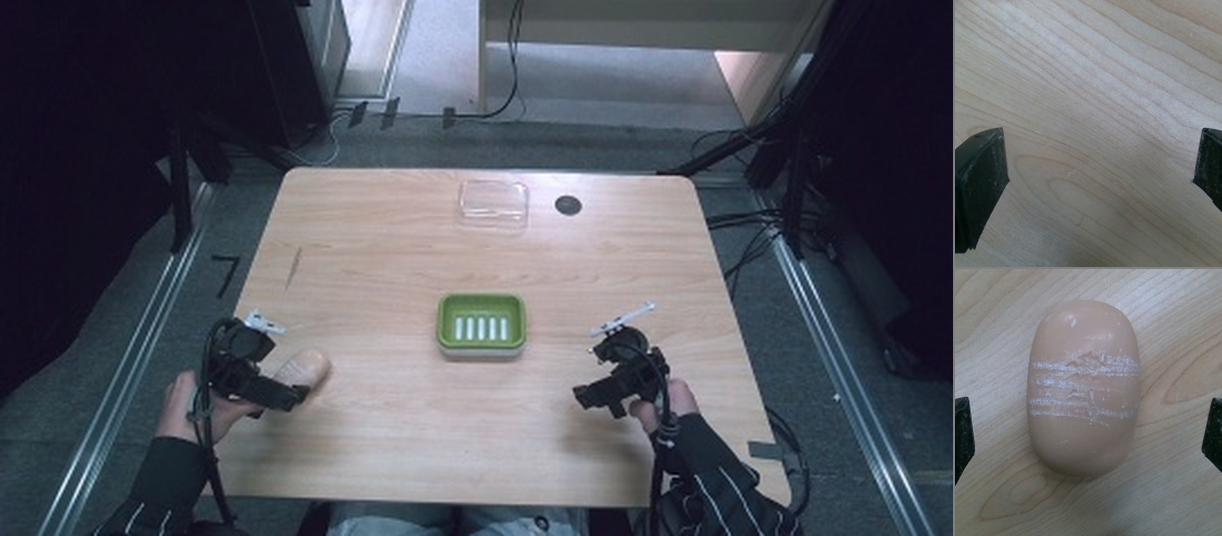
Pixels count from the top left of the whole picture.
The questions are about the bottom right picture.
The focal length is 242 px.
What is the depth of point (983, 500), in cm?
14.3
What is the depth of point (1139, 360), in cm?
12.4
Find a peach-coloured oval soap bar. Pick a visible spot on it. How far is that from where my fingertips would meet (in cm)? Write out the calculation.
Where the fingertips would meet: pixel (1084, 406), depth ≈ 11.2 cm
Peach-coloured oval soap bar: pixel (1083, 386), depth ≈ 11.7 cm
Forward = object depth - fingertip depth = 11.7 - 11.2 = 0.5 cm
Right of the fingertips ≈ 0.0 cm
Down from the fingertips ≈ -1.0 cm
Distance = sqrt(forward^2 + right^2 + down^2) = sqrt(0.5^2 + 0.0^2 + (-1.0)^2) = 1.1 cm
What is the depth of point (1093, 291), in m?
0.146
